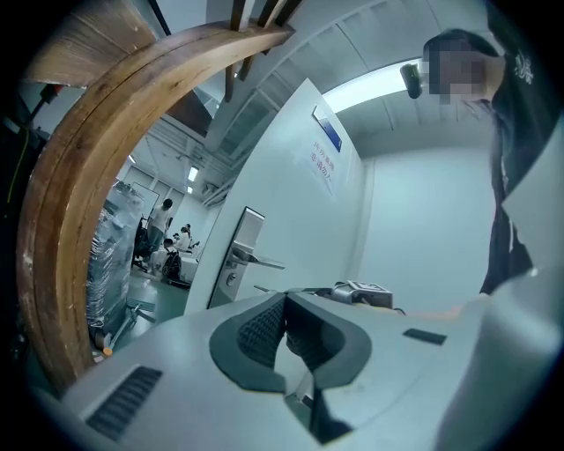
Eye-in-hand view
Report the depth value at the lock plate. About 37.3cm.
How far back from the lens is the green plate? I can't spot any green plate.
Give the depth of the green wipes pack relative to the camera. There isn't a green wipes pack in this view.
